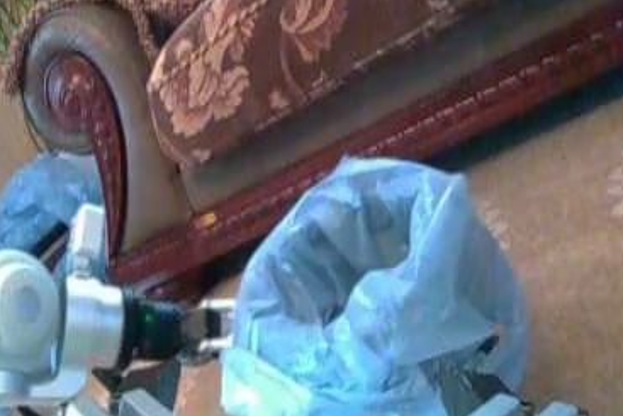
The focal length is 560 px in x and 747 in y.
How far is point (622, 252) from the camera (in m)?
0.761
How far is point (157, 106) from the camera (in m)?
1.140
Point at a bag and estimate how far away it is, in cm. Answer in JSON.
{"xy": [379, 281], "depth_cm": 44.1}
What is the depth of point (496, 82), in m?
1.026
